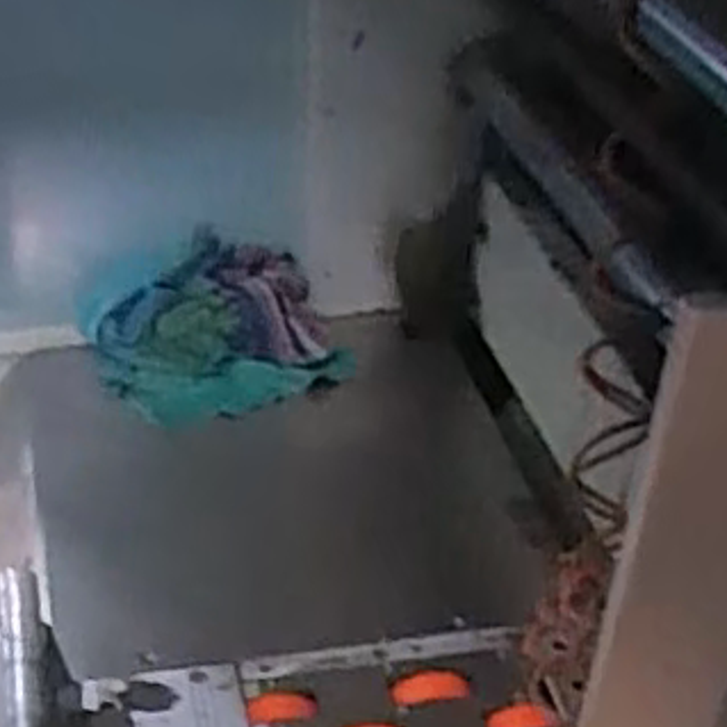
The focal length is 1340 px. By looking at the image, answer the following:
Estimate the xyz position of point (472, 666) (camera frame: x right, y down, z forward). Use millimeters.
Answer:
(101, 278, 1224)

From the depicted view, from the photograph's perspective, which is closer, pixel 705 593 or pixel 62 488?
pixel 705 593

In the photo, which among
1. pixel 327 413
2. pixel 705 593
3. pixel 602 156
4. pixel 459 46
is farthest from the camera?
pixel 327 413

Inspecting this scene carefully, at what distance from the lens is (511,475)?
4.761ft

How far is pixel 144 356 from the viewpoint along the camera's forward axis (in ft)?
4.94

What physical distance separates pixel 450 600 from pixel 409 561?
2.80 inches

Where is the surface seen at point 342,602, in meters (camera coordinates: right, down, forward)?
(-0.023, 0.284, 1.575)

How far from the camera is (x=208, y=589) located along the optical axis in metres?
1.58

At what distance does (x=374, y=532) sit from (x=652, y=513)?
36.18 inches

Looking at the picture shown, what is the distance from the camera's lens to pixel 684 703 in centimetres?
72.0

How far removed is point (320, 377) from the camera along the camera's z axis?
4.962 ft

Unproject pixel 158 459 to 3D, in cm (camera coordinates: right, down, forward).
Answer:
(-24.1, 11.2, 156.3)

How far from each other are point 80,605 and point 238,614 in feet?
0.62

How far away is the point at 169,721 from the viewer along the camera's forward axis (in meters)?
1.11

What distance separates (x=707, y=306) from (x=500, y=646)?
74.4 cm

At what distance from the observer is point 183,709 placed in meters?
1.12

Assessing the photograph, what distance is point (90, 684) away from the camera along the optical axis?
113.0 centimetres

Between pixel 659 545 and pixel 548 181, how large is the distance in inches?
26.44

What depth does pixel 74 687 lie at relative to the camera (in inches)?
44.25

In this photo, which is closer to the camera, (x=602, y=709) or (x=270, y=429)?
(x=602, y=709)

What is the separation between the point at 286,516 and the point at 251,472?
65 millimetres

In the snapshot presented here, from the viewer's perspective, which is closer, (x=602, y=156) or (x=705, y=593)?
(x=705, y=593)

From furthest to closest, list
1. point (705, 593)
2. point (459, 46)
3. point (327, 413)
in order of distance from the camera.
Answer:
point (327, 413), point (459, 46), point (705, 593)
